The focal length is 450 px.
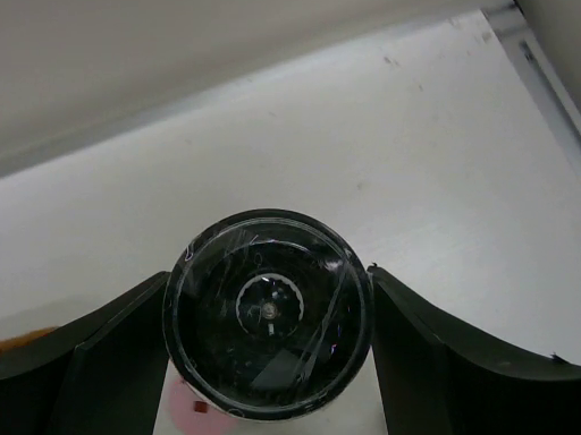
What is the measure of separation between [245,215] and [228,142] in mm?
329

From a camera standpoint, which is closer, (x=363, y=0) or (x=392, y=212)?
(x=392, y=212)

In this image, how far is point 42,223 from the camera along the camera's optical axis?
441 mm

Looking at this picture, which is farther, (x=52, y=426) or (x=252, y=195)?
(x=252, y=195)

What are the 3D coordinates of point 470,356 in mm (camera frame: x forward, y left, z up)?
(75, -30, -23)

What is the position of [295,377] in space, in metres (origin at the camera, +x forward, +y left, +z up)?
(0.115, -0.001, -0.042)

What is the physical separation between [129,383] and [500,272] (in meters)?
0.358

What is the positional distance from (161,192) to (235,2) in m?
0.187

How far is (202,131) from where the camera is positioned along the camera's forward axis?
1.483 feet

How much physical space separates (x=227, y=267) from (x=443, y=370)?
0.066 metres

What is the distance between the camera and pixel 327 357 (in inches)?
4.62

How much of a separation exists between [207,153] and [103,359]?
0.370 meters

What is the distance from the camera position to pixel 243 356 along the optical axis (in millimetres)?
117

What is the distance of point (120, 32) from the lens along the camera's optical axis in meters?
0.379

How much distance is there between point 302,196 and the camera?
1.382ft

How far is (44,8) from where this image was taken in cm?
33.3

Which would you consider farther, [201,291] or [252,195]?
[252,195]

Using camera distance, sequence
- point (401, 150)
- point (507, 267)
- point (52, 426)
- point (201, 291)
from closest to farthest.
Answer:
point (52, 426)
point (201, 291)
point (507, 267)
point (401, 150)

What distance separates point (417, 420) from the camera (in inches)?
3.59

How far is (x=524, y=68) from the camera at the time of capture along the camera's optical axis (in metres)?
0.442

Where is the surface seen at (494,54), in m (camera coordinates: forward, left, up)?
(0.445, -0.203, 0.162)

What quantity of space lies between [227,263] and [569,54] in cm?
46.4

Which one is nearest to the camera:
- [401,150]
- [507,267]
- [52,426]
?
[52,426]
